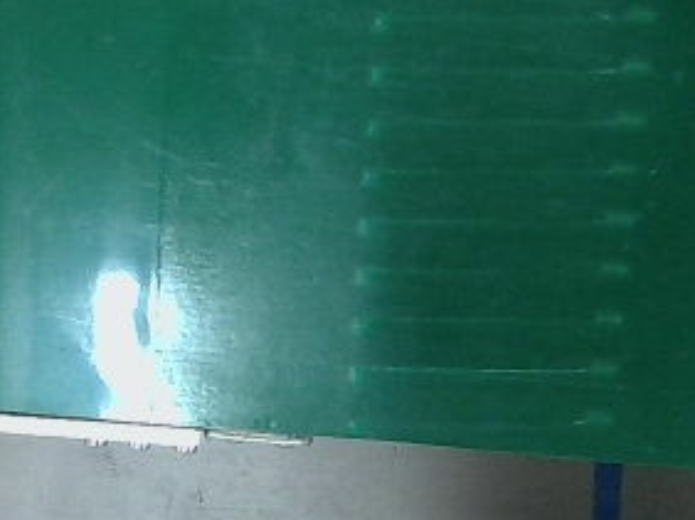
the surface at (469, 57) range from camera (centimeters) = 34.6
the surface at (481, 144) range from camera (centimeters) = 34.7
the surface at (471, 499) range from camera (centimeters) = 42.2
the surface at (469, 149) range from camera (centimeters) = 34.7
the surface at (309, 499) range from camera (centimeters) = 42.4
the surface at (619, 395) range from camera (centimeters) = 34.8
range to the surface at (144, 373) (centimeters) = 34.9
